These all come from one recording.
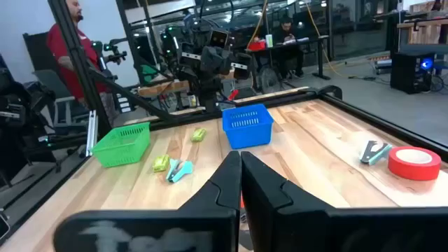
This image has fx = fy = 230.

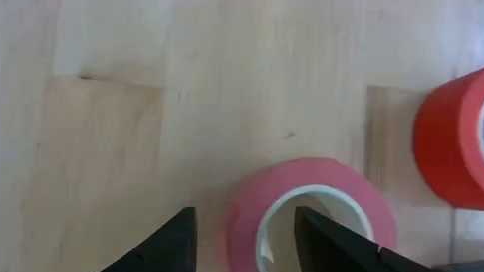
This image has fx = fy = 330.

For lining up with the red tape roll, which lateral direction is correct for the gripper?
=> Right.
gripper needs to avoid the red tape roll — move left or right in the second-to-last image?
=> Left.
